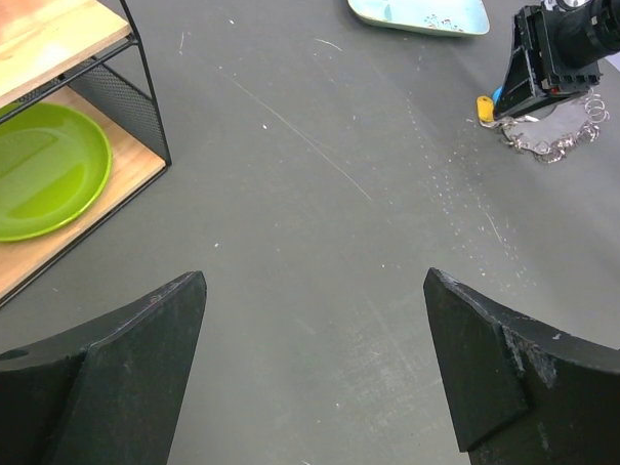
Which is at a greater distance from the camera, the spot at column 327, row 245 or the spot at column 211, row 458?
The spot at column 327, row 245.
Which has the larger depth value, the spot at column 510, row 80 or the spot at column 301, row 439?
The spot at column 510, row 80.
Please compare the spot at column 398, row 193 and the spot at column 123, row 293 and say which is nearer to the camera.
The spot at column 123, row 293.
Less than 7 in between the lens and the spot at column 313, row 252? Return a boolean.
False
Let me check the distance from the spot at column 327, row 245 to the spot at column 301, row 439. Give it in inches.
About 7 in.
